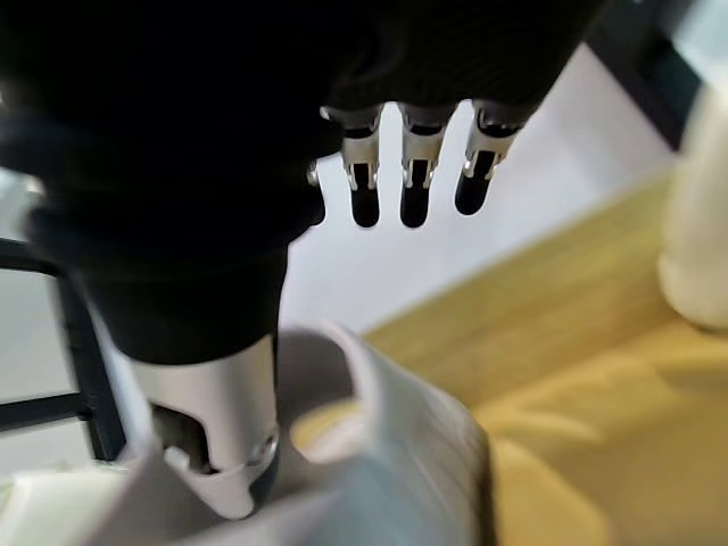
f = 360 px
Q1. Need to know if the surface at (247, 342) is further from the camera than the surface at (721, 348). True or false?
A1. False

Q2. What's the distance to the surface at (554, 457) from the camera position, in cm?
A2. Judging by eye, the surface at (554, 457) is 12.9 cm from the camera.

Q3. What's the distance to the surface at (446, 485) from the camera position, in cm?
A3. The depth of the surface at (446, 485) is 10.5 cm.

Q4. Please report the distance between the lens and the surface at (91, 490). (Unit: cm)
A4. The distance from the camera to the surface at (91, 490) is 16.5 cm.

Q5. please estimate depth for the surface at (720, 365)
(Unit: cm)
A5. The surface at (720, 365) has a depth from the camera of 11.8 cm.

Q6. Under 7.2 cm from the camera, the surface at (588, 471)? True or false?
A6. False

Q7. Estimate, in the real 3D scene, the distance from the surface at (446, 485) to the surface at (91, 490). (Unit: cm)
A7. As the crow flies, the surface at (446, 485) to the surface at (91, 490) is 16.5 cm.

